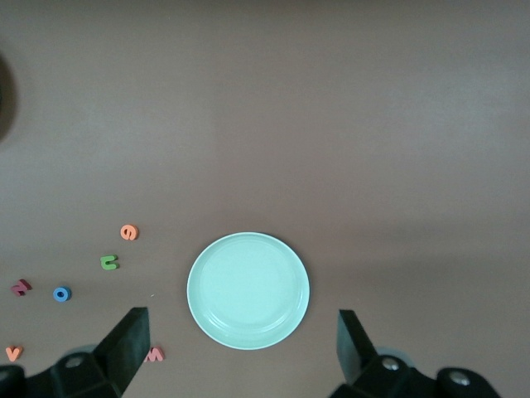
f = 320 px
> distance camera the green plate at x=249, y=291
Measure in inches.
~21.1 in
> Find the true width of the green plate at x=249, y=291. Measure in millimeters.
~199 mm
